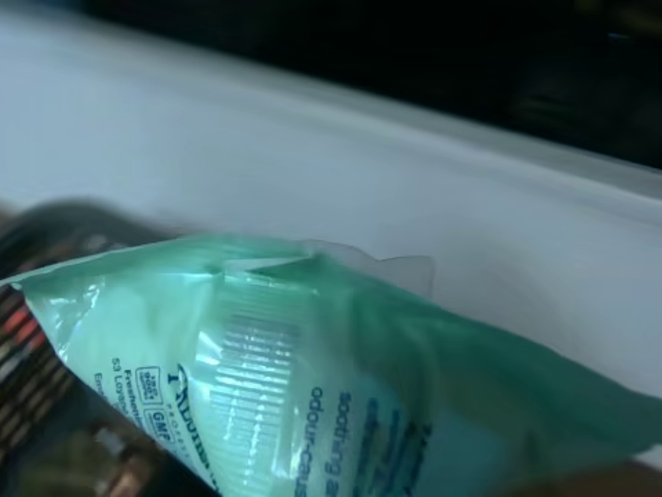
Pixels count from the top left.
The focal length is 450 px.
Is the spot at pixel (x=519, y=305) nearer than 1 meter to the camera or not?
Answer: Yes
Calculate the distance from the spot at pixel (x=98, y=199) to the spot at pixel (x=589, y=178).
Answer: Best guess: 0.660 meters.
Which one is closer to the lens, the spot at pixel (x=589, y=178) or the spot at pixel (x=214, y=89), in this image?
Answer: That would be the spot at pixel (x=589, y=178).
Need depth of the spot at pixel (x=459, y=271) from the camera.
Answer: It's 0.523 meters away.
